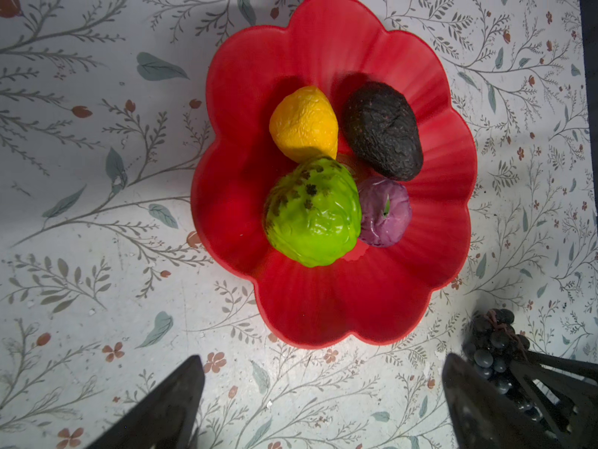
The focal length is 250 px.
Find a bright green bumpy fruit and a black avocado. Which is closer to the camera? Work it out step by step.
Bright green bumpy fruit: pixel (312, 209), depth: about 15.9 cm
Black avocado: pixel (379, 119), depth: about 20.2 cm
Comparison: 15.9 < 20.2
Answer: bright green bumpy fruit
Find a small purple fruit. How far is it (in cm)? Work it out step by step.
Pixel: (382, 194)
Opposite edges: (384, 178), (386, 246)
Apparent span = sqrt((386 - 384)^2 + (246 - 178)^2) = 68 px
True span: about 5.4 cm
Distance from the camera = focal length * true span / apparent span = 250 * 5.4 / 68 = 19.9 cm
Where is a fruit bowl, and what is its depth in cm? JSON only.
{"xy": [364, 296], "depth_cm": 23.2}
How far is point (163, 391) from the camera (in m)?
0.074
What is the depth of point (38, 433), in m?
0.160
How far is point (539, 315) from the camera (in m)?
0.388
